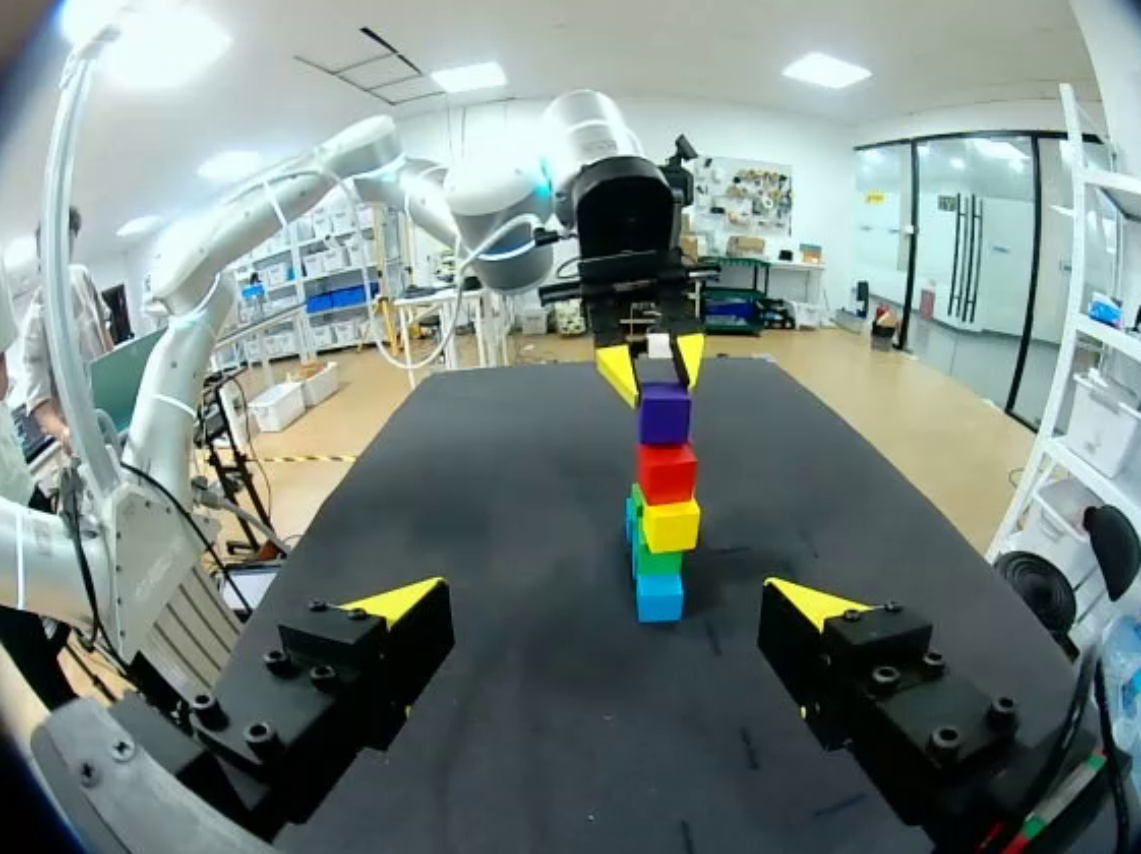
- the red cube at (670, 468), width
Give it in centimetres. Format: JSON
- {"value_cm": 3.5}
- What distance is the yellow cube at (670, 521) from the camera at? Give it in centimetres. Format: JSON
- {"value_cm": 26.2}
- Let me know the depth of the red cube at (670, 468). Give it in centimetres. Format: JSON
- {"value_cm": 25.6}
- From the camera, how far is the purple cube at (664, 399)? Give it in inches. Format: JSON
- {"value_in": 10.0}
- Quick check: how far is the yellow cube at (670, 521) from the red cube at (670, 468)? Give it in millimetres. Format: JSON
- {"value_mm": 34}
